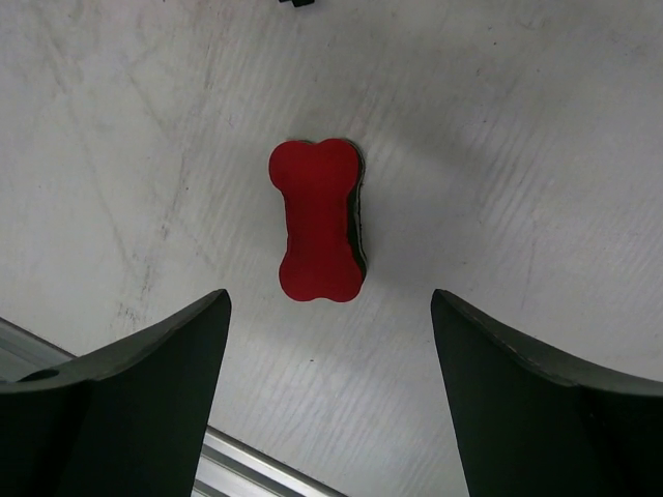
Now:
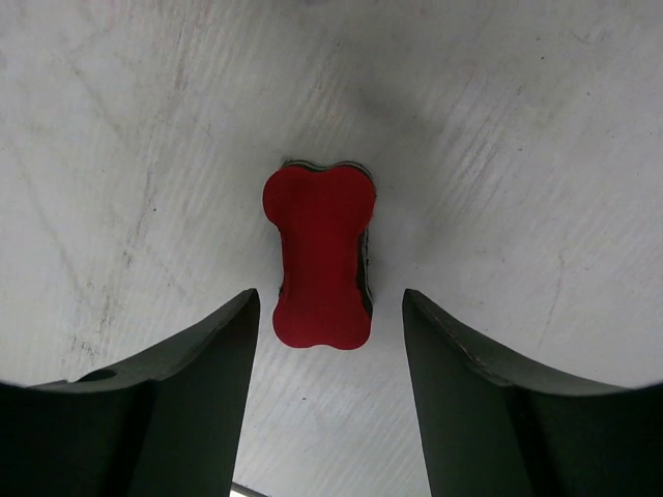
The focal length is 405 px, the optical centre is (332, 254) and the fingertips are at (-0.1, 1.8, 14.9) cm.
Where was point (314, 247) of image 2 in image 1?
[310, 207]
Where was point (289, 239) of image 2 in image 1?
[290, 202]
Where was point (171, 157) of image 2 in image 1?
[200, 144]
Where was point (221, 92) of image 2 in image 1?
[239, 89]
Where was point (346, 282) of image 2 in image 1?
[338, 238]
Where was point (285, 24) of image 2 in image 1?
[287, 32]
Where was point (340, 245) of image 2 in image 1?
[331, 205]
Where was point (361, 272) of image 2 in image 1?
[352, 231]
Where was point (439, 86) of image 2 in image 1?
[411, 72]
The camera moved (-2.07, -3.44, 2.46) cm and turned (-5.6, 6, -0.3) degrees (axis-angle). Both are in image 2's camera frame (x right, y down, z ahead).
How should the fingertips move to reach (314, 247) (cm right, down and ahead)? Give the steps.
Same point in image 1: (310, 207)
Lens distortion: small
Corrected for the turn = (310, 207) rotated by (5.6, -6, 0.3) degrees = (267, 165)
Shift in y = 165 − 247 = -82 px
Pixels from centre = 165 − 254 = -89 px
Depth = (focal length × move down − pixels from centre × move ahead) / shift = (405 × (-3.44) − (-89) × 2.46) / (-82) = (-1393.2 − (-218.94)) / (-82) = -1174.26 / (-82) = 14.3 cm
Right of the camera = (x − centre x) × depth / focal length = (314 − 332) × 14.3 / 405 = -0.6 cm
Down from the camera = (y − centre y) × depth / focal length = (247 − 254) × 14.3 / 405 = -0.2 cm
Offset = (right, down, depth) − fingertips = (-0.6, -0.2, 14.3) − (-0.1, 1.8, 14.9) = (-0.5, -2.0, -0.6) cm
Between the fingers? maybe
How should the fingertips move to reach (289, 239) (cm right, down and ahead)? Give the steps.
Same point in image 1: (290, 202)
Lens distortion: small
Corrected for the turn = (290, 202) rotated by (5.6, -6, 0.3) degrees = (246, 160)
Shift in y = 160 − 239 = -79 px
Pixels from centre = 160 − 254 = -94 px
Depth = (focal length × move down − pixels from centre × move ahead) / shift = (405 × (-3.44) − (-94) × 2.46) / (-79) = (-1393.2 − (-231.24)) / (-79) = -1161.96 / (-79) = 14.7 cm
Right of the camera = (x − centre x) × depth / focal length = (289 − 332) × 14.7 / 405 = -1.6 cm
Down from the camera = (y − centre y) × depth / focal length = (239 − 254) × 14.7 / 405 = -0.5 cm
Offset = (right, down, depth) − fingertips = (-1.6, -0.5, 14.7) − (-0.1, 1.8, 14.9) = (-1.5, -2.3, -0.2) cm
Between the fingers? no
